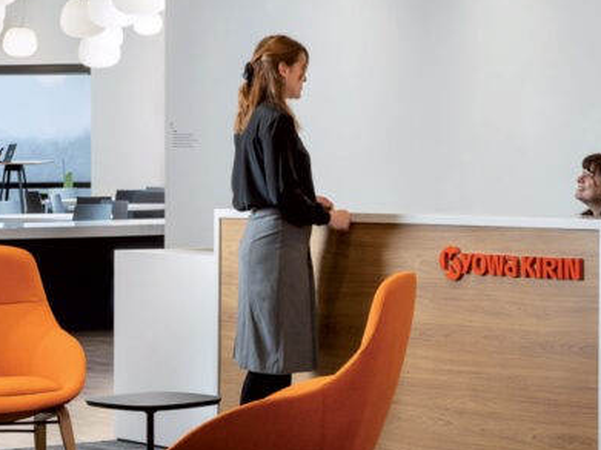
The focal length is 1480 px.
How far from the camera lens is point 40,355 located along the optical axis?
6.13 metres

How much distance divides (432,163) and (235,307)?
8.11 feet

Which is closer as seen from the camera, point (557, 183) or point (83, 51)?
point (557, 183)

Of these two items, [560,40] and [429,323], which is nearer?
[429,323]

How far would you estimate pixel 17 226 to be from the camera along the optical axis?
429 inches

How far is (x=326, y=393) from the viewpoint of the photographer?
170 inches

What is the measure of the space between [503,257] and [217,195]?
3913 mm

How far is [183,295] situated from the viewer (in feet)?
21.3

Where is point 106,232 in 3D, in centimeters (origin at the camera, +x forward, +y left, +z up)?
(1116, 146, -6)

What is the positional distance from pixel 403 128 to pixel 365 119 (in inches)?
10.1

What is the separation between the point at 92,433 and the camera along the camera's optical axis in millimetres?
7101

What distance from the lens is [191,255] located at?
646cm

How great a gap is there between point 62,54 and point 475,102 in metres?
13.1

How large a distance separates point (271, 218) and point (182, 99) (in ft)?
12.9

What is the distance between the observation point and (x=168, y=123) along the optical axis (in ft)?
30.4

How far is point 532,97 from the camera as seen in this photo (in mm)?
7991

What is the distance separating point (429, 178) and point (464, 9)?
96cm

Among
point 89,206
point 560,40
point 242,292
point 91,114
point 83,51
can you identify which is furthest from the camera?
point 91,114

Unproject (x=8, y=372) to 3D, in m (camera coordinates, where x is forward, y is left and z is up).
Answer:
(6.14, 1.21, -0.61)

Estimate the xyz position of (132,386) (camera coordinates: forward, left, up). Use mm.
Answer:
(6746, 760, -732)

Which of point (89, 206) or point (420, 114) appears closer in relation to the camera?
point (420, 114)

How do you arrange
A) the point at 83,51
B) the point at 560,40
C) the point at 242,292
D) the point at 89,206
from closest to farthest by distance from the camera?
the point at 242,292, the point at 560,40, the point at 89,206, the point at 83,51

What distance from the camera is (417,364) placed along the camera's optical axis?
222 inches
